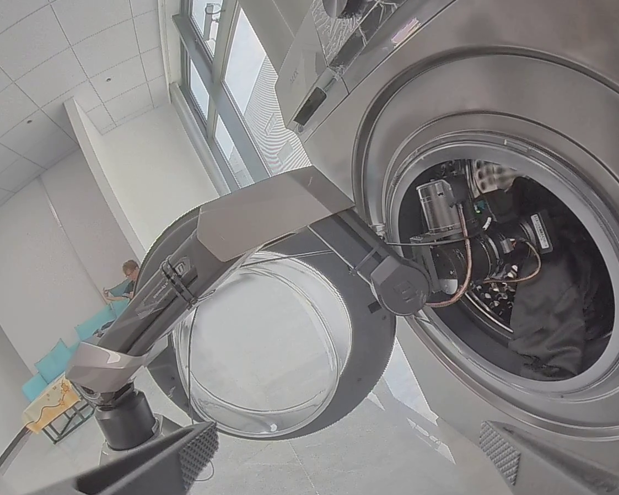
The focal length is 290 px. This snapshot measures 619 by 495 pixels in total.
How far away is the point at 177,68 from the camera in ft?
10.617

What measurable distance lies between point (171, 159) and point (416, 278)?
4.255m

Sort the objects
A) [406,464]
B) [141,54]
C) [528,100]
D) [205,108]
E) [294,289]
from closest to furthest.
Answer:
[528,100] → [294,289] → [406,464] → [141,54] → [205,108]

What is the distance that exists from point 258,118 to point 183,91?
2127mm

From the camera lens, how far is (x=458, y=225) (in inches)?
10.58

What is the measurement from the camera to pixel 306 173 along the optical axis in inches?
11.24

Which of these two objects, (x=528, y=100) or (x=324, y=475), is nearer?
(x=528, y=100)

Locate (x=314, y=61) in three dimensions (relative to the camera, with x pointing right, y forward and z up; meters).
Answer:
(0.001, 0.324, 0.229)

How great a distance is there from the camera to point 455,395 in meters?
0.454

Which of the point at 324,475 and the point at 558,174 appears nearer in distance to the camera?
the point at 558,174

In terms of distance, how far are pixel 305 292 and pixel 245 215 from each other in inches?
7.50

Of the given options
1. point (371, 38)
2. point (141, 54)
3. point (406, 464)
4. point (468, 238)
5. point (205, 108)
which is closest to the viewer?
point (371, 38)

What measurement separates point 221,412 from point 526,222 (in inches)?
21.08

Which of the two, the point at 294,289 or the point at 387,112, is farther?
the point at 294,289

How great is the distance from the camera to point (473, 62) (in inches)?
6.56

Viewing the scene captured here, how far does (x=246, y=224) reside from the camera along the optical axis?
279mm

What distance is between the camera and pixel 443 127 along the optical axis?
0.229m

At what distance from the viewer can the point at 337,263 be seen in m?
0.433

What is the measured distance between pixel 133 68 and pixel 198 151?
138.3 cm

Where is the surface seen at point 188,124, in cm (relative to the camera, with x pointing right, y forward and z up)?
(-167.0, 369.9, 169.0)

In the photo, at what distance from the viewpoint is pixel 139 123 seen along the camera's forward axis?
362.8 centimetres

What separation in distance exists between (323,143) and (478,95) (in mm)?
272

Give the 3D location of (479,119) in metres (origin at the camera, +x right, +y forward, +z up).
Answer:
(0.130, 0.193, 0.104)
